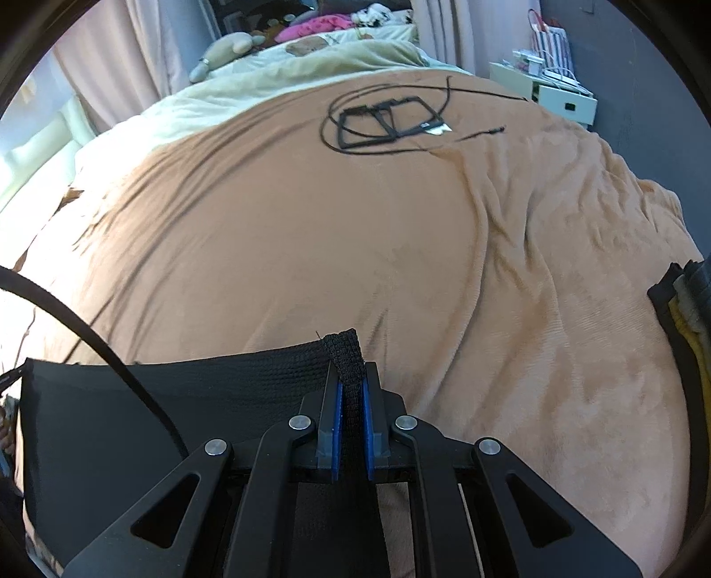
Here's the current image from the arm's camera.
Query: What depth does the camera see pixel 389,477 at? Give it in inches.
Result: 2.7 inches
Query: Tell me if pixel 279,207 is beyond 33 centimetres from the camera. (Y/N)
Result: N
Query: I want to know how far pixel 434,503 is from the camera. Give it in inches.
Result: 1.9 inches
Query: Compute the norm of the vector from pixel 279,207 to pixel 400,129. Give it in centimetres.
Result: 17.9 centimetres
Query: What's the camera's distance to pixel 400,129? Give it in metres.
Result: 0.289 metres
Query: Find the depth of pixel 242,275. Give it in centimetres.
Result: 21.9 centimetres
